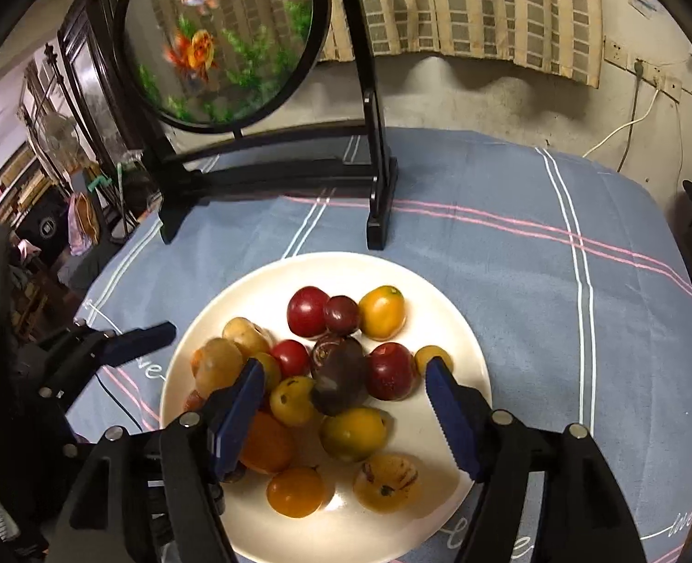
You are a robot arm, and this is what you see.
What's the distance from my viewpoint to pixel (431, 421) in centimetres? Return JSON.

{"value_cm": 17.2}

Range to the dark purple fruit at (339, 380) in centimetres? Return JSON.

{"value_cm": 16.4}

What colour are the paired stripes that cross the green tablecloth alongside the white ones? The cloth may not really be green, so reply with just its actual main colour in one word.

Blue

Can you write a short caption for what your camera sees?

A gripper reaches over a pale plate of colourful fruit-like items on a striped tablecloth.

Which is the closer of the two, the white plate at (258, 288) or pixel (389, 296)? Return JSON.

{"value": "pixel (389, 296)"}

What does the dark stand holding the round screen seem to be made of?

It looks like it is made of dark painted or lacquered wood.

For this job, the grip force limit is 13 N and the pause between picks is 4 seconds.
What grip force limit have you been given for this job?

My grip force limit for this job is 13 N.

